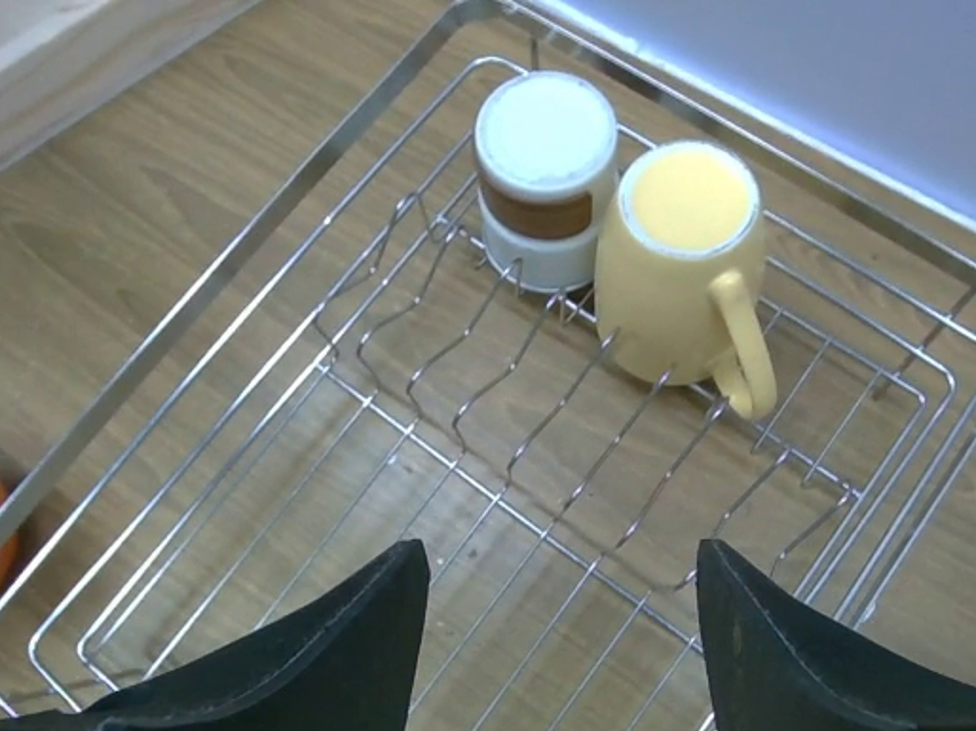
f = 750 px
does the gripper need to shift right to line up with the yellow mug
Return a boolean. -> true
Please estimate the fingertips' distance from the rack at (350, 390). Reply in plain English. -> Estimated at 0.286 m.
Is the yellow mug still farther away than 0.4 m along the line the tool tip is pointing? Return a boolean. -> false
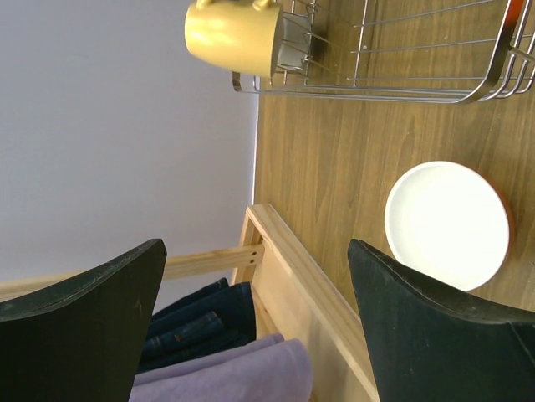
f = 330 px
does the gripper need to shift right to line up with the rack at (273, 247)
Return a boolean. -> true
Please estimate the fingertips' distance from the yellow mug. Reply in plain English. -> Estimated at 0.292 m.
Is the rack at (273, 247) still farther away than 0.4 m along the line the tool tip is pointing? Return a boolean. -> false
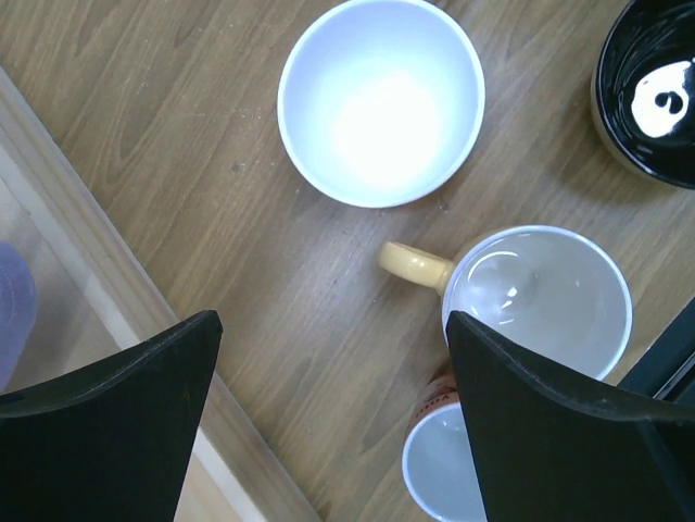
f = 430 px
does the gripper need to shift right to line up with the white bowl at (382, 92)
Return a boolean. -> true
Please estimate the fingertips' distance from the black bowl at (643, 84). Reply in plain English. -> Estimated at 0.240 m.
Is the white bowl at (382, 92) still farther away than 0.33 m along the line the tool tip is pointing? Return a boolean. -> false
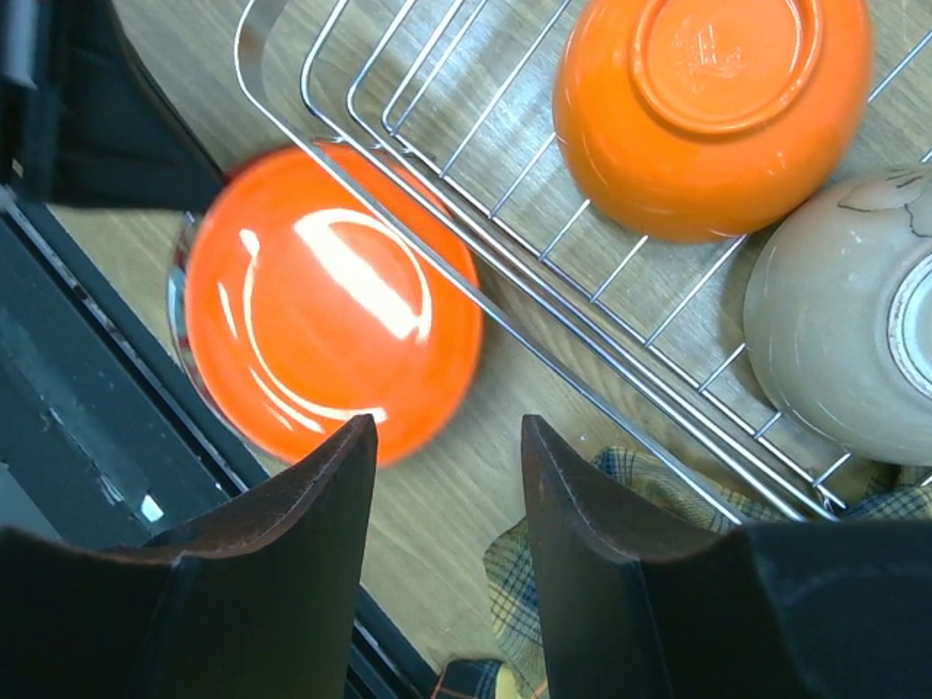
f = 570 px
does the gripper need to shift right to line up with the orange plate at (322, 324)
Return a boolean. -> false
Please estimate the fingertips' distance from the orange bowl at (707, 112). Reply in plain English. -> Estimated at 0.132 m.
